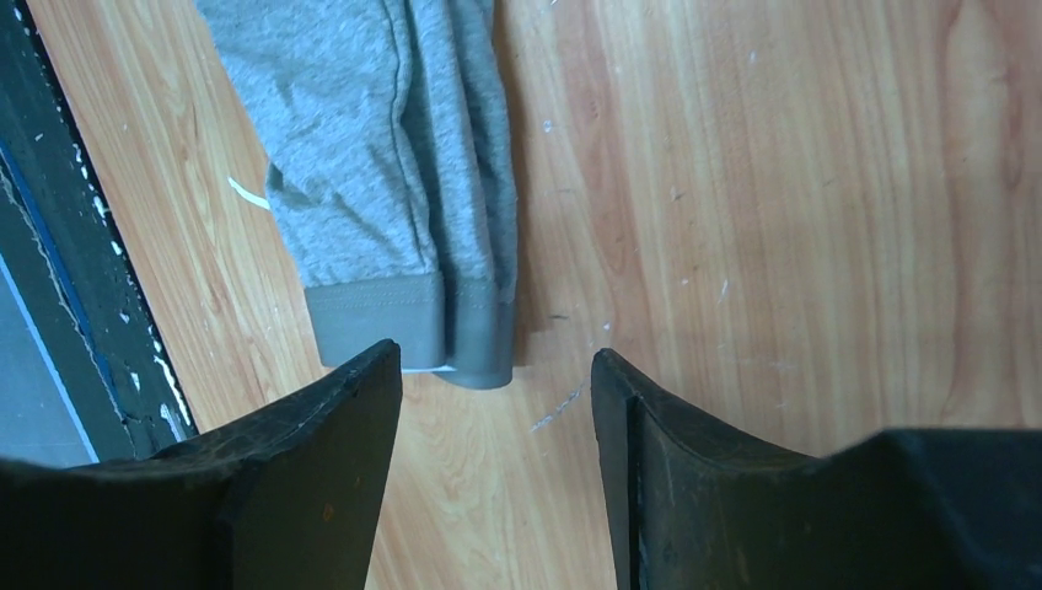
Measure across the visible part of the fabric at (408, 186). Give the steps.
True size ≈ 8.5 cm
Endpoints: (269, 201), (511, 176)
Size in pixels = √((511 - 269)² + (201 - 176)²) = 243 px
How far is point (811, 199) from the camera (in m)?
0.144
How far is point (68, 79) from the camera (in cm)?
25.9
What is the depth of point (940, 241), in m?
0.135
